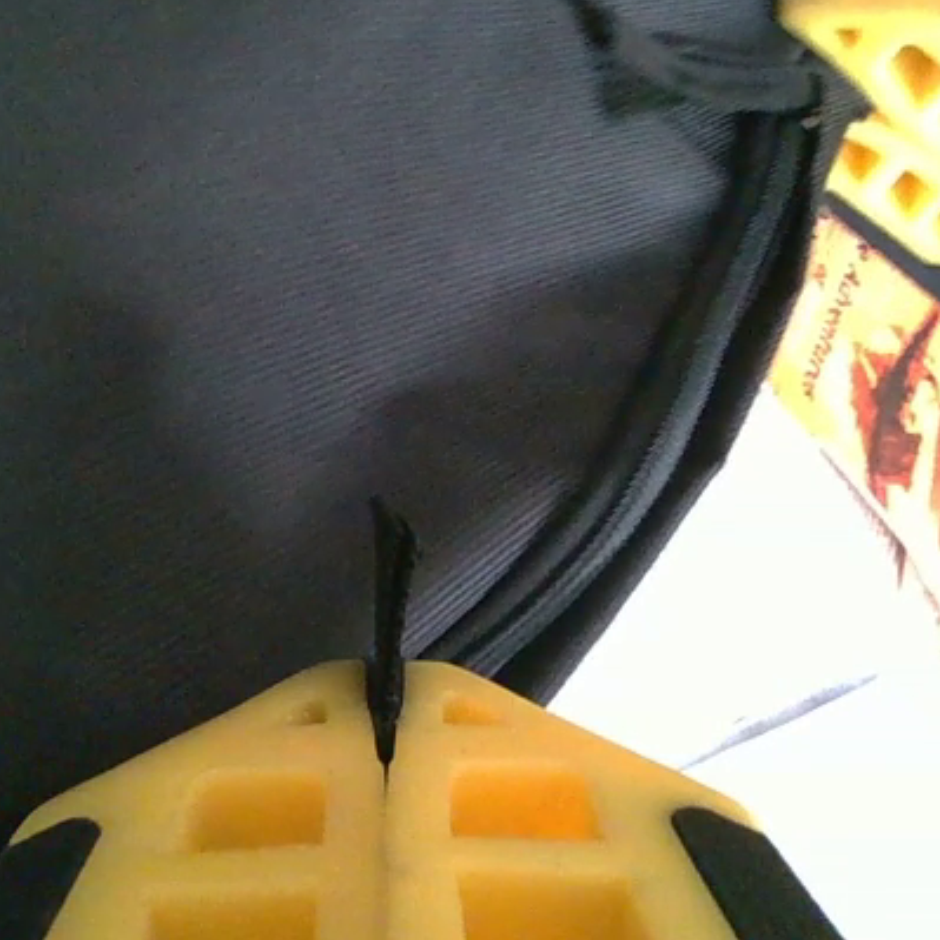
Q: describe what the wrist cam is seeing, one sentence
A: Yellow gripper fingers are pinching a thin black tab in front of dark ribbed fabric with a curved zipper-like edge, with a white surface and a yellow and red printed item off to the right.
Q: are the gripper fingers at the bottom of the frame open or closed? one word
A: Closed
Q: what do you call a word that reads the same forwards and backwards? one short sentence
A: It's called a palindrome.
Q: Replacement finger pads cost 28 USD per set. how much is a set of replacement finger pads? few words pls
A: 28 USD per set
Q: How much left-right adjustment before the fingers are lined up with the point at pixel (x=889, y=401)? Roughly is fine.
A: 16 centimeters right
Q: The point at pixel (x=889, y=401): how far in front of the fingers, along the direction the hand points? Roughly is fine.
A: 18 centimeters
